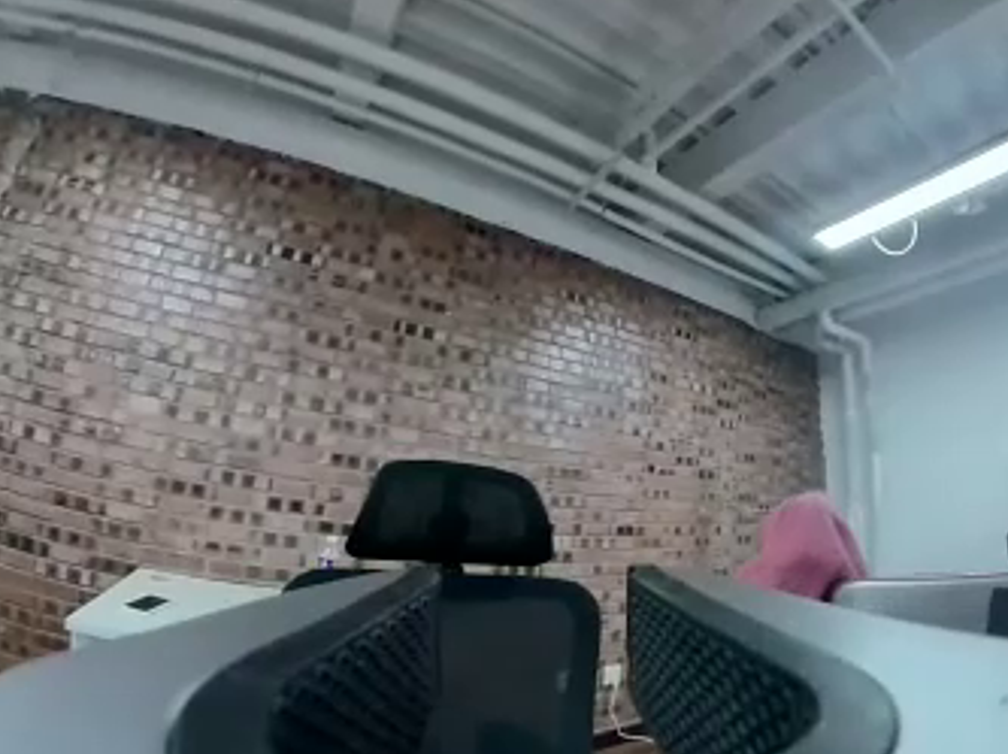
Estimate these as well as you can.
Q: what depth is the black headrest near (443, 513) at
A: 27.8 inches
Q: Test: the black headrest near (443, 513) width greater than 9.3 inches? Yes or no?
A: no
Q: From the image, estimate how long the black headrest near (443, 513) really is.
A: 11.8 inches
